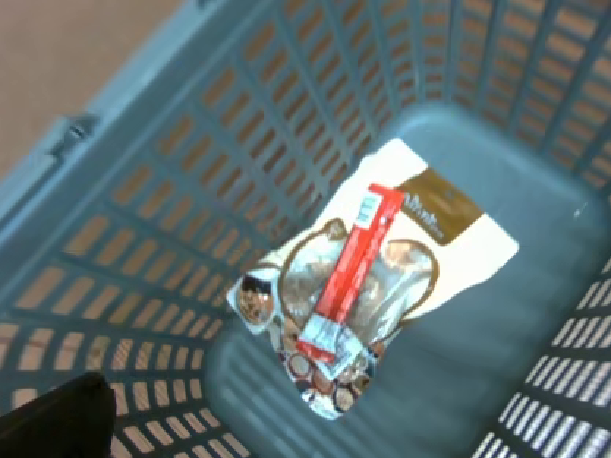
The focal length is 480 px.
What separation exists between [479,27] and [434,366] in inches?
10.77

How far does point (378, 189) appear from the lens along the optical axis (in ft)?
1.368

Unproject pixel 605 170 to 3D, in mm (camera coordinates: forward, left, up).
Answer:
(354, -239, 47)

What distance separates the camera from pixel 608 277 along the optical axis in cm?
34.2

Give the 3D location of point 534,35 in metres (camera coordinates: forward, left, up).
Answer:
(0.310, -0.156, 0.133)

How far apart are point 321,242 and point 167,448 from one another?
0.205 metres

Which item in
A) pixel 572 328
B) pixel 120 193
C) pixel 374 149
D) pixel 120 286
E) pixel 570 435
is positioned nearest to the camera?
pixel 570 435

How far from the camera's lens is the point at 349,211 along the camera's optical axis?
0.437 meters

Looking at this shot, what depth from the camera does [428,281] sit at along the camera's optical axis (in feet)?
1.306

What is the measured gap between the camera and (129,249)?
306 millimetres

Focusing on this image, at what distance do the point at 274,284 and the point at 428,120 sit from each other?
0.218m

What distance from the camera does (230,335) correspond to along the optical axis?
44.6 centimetres

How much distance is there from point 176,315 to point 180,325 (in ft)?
0.048

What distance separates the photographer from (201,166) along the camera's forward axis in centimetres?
31.1

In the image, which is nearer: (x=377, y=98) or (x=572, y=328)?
(x=572, y=328)

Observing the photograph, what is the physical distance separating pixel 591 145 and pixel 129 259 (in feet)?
1.125

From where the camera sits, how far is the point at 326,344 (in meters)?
0.388

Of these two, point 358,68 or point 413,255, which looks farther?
point 413,255

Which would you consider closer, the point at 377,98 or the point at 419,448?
the point at 419,448

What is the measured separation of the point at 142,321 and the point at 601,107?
35.7 centimetres

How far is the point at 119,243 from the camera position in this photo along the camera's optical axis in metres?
0.296

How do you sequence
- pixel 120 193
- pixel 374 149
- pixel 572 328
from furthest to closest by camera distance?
pixel 374 149
pixel 572 328
pixel 120 193

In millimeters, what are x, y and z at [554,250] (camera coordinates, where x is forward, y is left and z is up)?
(393, -217, -19)
